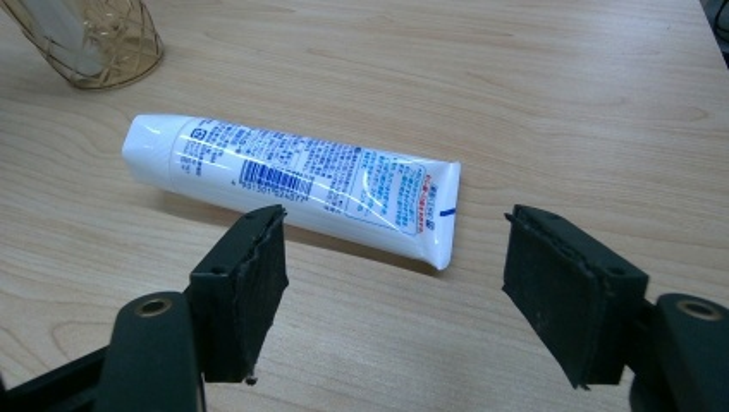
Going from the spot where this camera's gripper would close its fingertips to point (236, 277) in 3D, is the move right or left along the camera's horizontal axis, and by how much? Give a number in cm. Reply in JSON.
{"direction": "left", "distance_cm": 3.2}

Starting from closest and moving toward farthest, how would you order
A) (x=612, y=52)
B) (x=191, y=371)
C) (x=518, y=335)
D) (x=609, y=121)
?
(x=191, y=371)
(x=518, y=335)
(x=609, y=121)
(x=612, y=52)

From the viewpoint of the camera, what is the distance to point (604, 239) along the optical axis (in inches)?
6.67

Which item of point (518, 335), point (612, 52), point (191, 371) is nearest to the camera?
point (191, 371)

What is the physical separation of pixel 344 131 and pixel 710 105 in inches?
8.62

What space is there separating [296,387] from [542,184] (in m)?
0.150

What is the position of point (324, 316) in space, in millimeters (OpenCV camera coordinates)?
(-16, 46, 153)

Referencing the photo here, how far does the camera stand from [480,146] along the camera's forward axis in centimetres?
20.9

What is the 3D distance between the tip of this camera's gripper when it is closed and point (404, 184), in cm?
6.6

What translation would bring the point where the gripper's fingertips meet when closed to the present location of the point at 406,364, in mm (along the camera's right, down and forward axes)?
(7, 54, 28)

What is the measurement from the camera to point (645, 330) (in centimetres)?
6.5

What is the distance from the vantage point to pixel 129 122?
23.3cm

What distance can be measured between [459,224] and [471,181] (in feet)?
0.094

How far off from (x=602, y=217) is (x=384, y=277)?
0.358 feet

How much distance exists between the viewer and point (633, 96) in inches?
9.01

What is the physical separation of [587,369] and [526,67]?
0.753ft

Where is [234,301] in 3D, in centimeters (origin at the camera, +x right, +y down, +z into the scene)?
(-2.3, 1.7, 6.7)

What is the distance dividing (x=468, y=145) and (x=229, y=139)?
4.97 inches

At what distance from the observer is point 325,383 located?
13.8cm

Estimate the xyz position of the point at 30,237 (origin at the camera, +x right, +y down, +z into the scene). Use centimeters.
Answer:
(-16.5, 1.6, 18.3)

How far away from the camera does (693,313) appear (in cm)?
6.1

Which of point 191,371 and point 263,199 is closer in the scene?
point 191,371

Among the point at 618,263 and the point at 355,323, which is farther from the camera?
the point at 355,323

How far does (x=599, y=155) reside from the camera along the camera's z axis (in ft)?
0.659

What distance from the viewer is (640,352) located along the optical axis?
67 mm

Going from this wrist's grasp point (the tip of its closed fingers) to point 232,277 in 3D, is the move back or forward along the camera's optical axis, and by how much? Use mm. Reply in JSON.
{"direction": "back", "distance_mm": 46}
